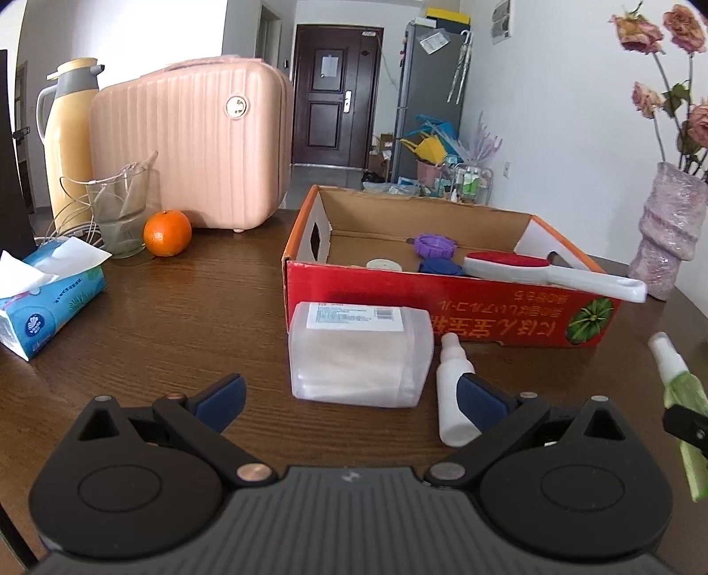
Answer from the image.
Operator: Depth reading at the spot at pixel 331,73 (cm)?
Robot: ~371 centimetres.
Operator: Report the depth value at the spot at pixel 302,100. [cm]
Robot: ~393 centimetres.
Operator: How far is the spot at pixel 525,46 from me, looking through this camera (cm)?
Robot: ~121 centimetres.
Operator: Please identify which of the spot at pixel 360,415 and the spot at pixel 560,359 is nearest the camera.
Robot: The spot at pixel 360,415.
Operator: Distance of the spot at pixel 269,441 from the lens (cm)?
Robot: ~18 centimetres.
Operator: From where this photo was taken, how far away is the spot at pixel 268,423 (cm)?
Robot: ~19 centimetres.
